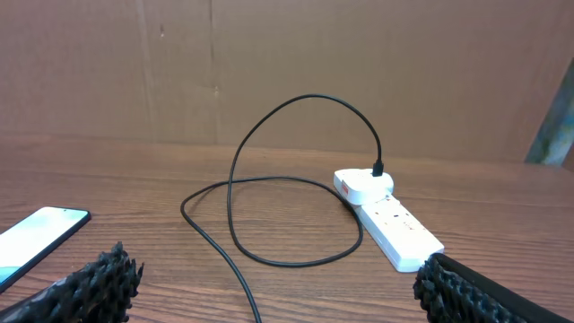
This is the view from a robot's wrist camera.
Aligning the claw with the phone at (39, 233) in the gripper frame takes 0.303 m to the left and 0.158 m down.
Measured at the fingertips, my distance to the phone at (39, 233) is 0.402 m.
